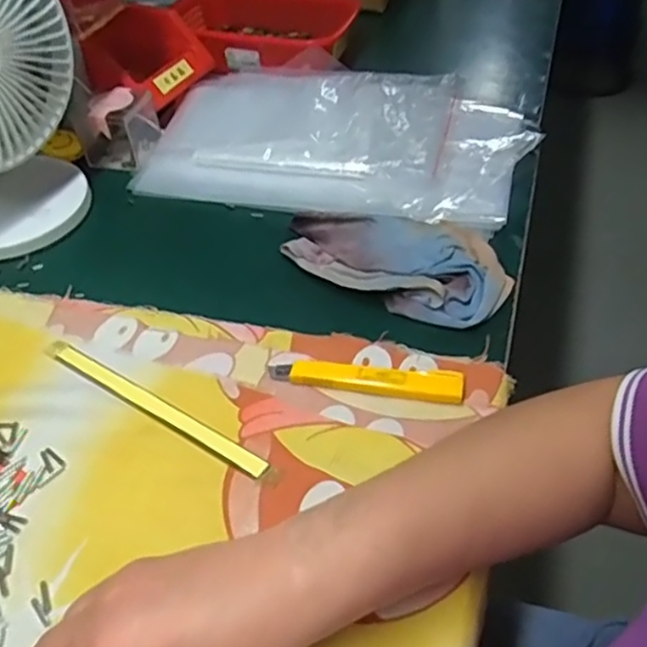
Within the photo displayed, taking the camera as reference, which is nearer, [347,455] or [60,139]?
[347,455]

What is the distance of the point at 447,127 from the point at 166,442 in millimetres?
394

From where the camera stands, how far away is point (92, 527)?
1.222 ft

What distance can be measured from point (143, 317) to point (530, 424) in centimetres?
28.9

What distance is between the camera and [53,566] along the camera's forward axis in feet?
1.178

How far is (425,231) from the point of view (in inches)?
20.41

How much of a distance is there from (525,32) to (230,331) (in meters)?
0.627

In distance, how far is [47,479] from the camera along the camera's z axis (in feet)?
1.297

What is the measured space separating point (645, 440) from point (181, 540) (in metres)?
0.246

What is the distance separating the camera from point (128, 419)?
421 mm

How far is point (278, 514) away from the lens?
1.216ft

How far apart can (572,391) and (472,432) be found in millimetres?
72

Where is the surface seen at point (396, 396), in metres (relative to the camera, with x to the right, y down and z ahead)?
(0.048, 0.047, 0.425)

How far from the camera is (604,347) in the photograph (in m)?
1.989

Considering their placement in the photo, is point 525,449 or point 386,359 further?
point 386,359

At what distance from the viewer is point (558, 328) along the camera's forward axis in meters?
1.978

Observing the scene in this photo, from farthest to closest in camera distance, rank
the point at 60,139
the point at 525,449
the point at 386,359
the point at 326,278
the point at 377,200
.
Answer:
the point at 60,139
the point at 377,200
the point at 326,278
the point at 386,359
the point at 525,449

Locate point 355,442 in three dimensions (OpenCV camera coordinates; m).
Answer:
(0.020, 0.074, 0.402)

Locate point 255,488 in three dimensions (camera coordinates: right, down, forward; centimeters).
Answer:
(-3.9, 9.6, 38.3)

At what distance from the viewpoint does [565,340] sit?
1987mm

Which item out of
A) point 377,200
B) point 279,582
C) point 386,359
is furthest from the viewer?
point 377,200

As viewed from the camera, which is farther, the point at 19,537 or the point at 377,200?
the point at 377,200

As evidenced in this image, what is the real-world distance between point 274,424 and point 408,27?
0.806 m
